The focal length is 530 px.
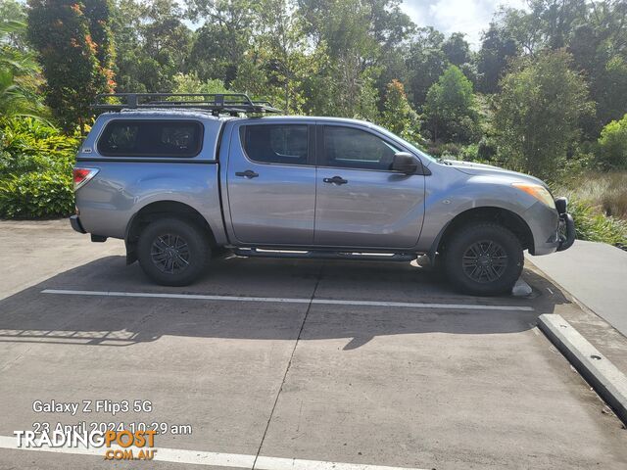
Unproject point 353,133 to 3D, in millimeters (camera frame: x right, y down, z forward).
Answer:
(458, -1171, 6125)

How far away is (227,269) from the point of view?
7219 millimetres

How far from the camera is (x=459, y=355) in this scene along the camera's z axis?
4.60 m

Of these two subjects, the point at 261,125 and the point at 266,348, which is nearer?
the point at 266,348

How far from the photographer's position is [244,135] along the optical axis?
6.23 metres

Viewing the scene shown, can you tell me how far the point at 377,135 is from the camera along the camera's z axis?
240 inches

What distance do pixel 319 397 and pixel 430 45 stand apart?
53.5 metres

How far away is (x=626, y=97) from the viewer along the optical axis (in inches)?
1150

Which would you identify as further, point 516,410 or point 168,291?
point 168,291

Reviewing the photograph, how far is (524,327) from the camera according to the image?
17.3ft

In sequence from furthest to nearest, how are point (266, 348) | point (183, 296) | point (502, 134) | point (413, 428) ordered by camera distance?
1. point (502, 134)
2. point (183, 296)
3. point (266, 348)
4. point (413, 428)

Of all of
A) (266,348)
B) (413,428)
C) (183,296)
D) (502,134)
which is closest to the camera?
(413,428)

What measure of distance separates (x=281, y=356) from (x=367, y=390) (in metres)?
0.89

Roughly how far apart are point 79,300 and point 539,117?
1104 centimetres

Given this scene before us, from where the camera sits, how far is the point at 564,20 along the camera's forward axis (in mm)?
37969

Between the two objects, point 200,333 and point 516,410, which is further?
point 200,333

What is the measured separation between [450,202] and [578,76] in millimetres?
9606

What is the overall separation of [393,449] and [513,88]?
11650 millimetres

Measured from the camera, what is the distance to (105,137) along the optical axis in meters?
6.33

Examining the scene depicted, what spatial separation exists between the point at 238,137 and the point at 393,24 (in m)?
47.2

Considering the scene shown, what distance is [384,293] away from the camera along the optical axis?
6.24 meters

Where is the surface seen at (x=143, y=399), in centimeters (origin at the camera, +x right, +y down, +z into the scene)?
(-122, 118, 382)

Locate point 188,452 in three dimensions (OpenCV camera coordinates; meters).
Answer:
(-0.76, 1.33, 3.23)
